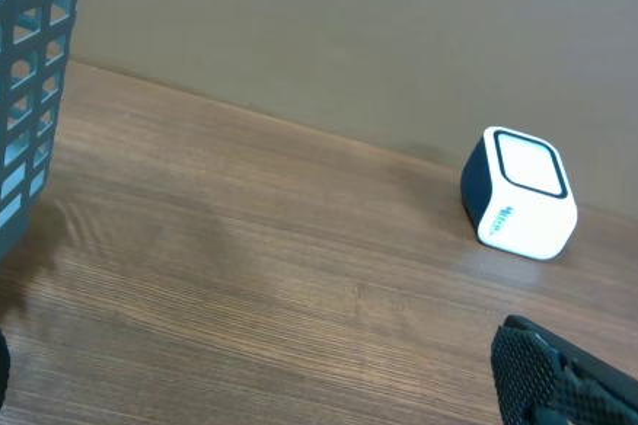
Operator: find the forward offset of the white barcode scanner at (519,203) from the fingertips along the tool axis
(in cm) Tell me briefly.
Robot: 32.8 centimeters ahead.
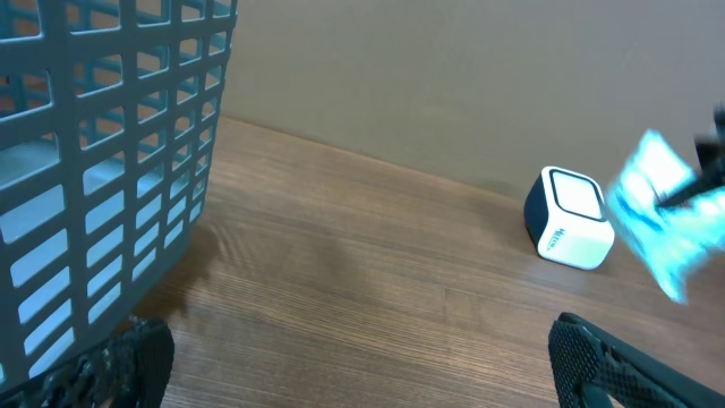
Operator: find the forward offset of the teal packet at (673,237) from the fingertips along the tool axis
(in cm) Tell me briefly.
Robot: 15.0 centimeters ahead.
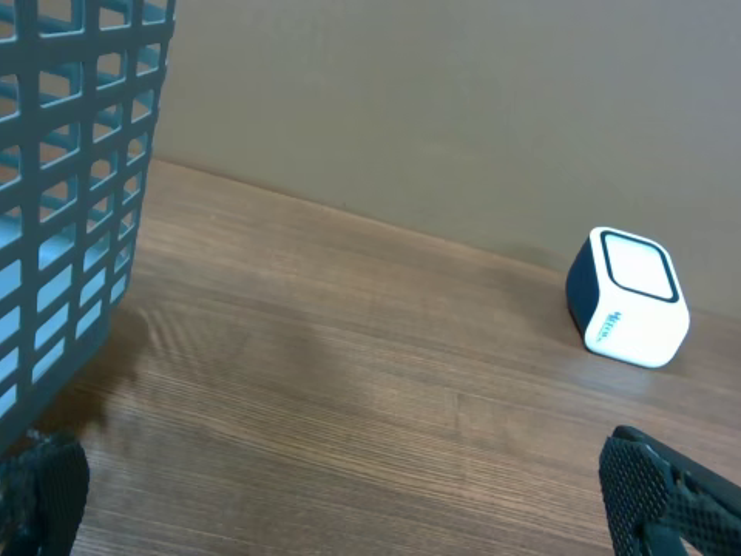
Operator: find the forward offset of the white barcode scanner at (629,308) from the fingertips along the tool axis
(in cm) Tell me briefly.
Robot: 32.8 centimeters ahead.
